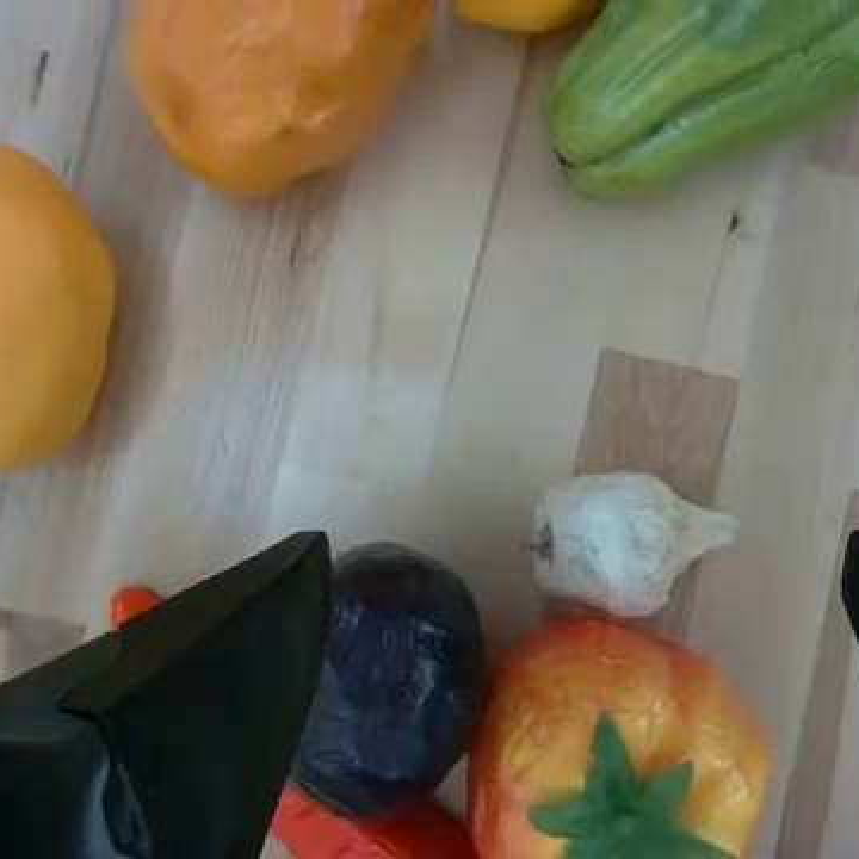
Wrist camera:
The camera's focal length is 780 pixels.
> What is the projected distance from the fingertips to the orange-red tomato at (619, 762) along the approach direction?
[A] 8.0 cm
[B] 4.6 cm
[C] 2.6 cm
[B]
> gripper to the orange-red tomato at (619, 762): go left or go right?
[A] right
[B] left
[A]
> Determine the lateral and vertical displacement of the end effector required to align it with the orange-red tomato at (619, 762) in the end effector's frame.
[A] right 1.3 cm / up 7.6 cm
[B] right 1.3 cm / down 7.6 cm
[B]
